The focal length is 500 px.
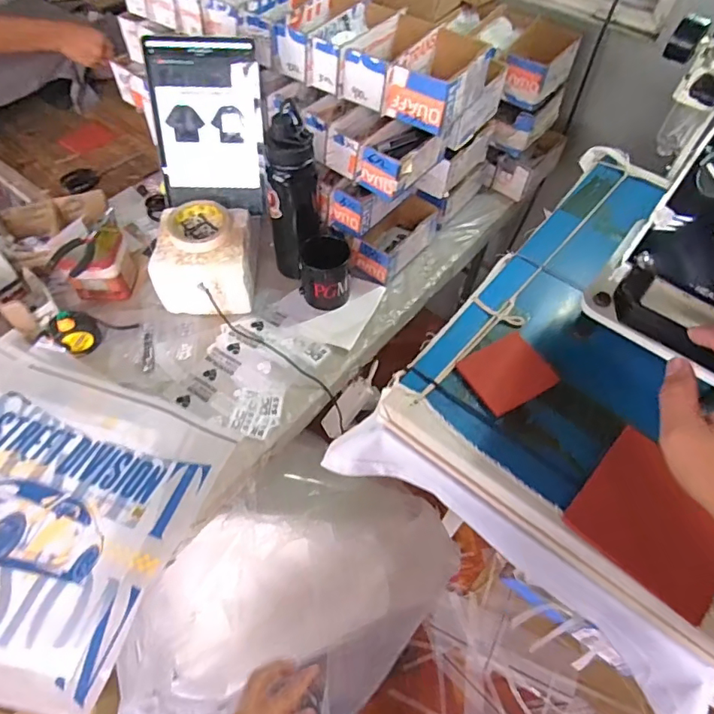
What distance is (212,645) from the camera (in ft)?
2.644

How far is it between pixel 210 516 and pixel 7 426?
285 millimetres

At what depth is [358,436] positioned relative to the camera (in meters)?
0.629

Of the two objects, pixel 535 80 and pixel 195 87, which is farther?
pixel 535 80

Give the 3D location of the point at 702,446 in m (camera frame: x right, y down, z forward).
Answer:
(0.219, 0.056, 0.315)

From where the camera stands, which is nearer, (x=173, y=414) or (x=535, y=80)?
(x=173, y=414)

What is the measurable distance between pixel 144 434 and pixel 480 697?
1.018 m

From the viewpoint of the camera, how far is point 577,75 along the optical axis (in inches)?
37.84

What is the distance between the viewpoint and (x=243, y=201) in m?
0.816

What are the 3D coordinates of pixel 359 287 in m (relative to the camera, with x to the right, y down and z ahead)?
(0.005, -0.120, 0.858)

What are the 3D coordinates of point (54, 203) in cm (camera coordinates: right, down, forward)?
(-53.3, -27.1, 87.5)

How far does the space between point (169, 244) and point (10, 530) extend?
1.404 feet

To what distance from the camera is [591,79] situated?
3.152 ft

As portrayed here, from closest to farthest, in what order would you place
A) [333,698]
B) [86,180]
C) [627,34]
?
1. [333,698]
2. [627,34]
3. [86,180]

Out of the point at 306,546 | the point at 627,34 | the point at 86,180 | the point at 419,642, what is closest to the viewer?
the point at 306,546

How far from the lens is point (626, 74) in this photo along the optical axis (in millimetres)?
923

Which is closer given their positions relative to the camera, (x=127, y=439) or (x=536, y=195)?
(x=127, y=439)

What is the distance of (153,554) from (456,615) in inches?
35.50

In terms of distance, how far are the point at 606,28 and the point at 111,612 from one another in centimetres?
121.5

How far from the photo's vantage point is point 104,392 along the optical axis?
27.47 inches

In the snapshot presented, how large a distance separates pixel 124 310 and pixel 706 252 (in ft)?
2.581

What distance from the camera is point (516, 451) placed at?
520 mm

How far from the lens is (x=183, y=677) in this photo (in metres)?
0.793
